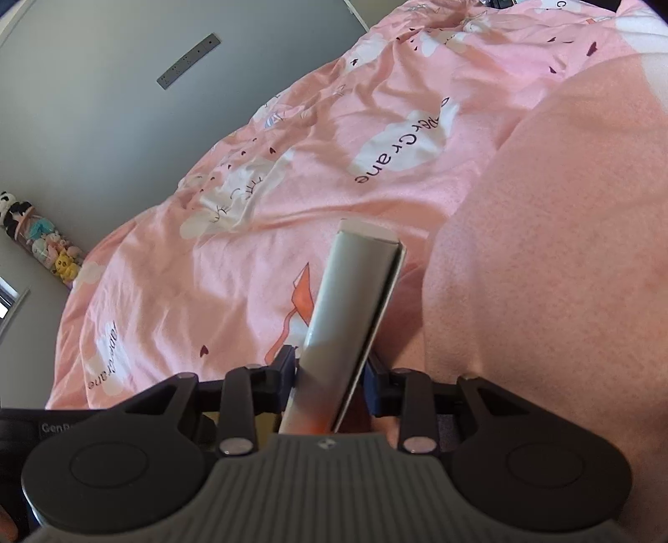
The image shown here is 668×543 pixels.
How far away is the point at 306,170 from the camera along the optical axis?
39.2cm

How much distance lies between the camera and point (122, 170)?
156.7 cm

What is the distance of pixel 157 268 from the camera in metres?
0.422

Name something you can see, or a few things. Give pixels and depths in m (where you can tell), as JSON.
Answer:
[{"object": "long white box", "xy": [349, 318], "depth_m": 0.111}, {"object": "pink pillow", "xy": [564, 251]}]

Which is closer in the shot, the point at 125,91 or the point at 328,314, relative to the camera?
the point at 328,314

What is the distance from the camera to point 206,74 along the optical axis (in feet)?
4.698

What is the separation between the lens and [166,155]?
5.300ft

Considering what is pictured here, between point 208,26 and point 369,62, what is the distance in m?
1.386

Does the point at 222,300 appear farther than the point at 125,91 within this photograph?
No

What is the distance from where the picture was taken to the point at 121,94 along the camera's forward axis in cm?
132.9

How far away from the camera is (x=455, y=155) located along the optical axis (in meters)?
0.238

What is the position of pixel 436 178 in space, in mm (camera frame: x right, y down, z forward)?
(87, -83, 233)

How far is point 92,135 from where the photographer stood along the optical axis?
1.381m

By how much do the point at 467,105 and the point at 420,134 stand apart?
6.5cm

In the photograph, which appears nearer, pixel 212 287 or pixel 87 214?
pixel 212 287

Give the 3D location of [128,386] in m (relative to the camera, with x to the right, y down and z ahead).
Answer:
(-0.303, 0.160, 0.384)

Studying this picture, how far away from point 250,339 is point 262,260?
8.0 centimetres

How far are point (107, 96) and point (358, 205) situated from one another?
6.636ft
